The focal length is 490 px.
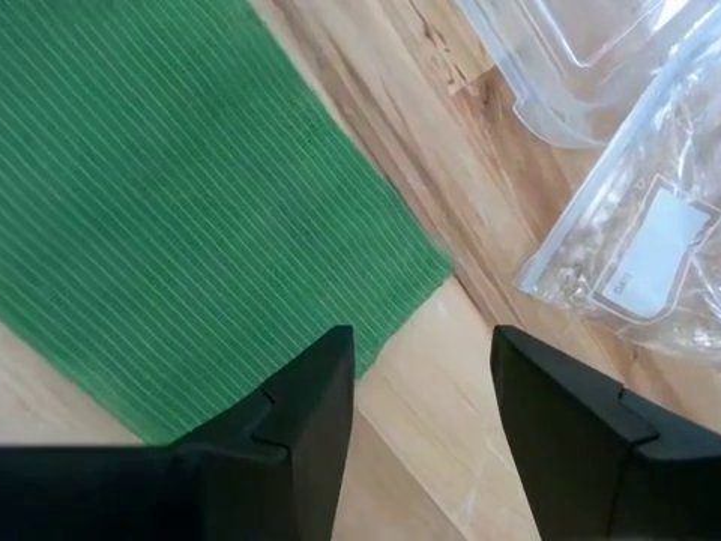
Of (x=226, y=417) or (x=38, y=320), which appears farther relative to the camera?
(x=38, y=320)

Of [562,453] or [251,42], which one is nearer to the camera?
[562,453]

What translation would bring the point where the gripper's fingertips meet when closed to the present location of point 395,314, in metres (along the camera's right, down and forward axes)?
(-0.004, -0.004, 0.047)

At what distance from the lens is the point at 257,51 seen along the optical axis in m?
0.140

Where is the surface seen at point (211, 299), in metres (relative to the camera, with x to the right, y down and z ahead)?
(-0.041, 0.008, 0.137)

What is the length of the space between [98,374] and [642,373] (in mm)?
194

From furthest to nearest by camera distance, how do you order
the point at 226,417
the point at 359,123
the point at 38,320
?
the point at 359,123 > the point at 38,320 > the point at 226,417

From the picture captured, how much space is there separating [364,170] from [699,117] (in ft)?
0.422

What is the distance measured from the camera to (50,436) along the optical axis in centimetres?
12.5

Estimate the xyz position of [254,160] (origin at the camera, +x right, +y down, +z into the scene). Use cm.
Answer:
(-3.0, -3.1, 14.0)

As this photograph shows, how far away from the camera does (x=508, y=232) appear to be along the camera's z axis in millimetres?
170

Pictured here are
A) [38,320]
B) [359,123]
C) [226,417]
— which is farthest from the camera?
[359,123]

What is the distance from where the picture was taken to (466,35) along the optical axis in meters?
0.162

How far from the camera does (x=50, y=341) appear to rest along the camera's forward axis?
0.125 m

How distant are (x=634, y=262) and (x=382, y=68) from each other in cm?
10.8

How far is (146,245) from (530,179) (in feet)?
0.418

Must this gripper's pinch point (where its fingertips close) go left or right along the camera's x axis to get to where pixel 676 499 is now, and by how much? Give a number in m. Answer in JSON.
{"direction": "right", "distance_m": 0.019}

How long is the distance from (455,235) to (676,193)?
0.274 ft

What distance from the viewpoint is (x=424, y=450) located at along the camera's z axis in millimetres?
161

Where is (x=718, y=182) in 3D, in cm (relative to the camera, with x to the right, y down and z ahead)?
(13.3, -3.3, 17.3)

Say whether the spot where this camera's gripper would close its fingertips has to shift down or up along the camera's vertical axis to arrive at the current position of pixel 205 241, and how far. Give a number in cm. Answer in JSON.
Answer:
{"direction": "up", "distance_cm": 2.6}

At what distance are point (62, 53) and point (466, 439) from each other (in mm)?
163

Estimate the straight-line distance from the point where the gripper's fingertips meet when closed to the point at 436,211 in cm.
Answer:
6.5

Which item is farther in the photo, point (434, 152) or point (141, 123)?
point (434, 152)

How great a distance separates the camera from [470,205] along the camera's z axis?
0.164 metres

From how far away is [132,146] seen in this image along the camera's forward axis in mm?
130

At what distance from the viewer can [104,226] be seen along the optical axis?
12.8 cm
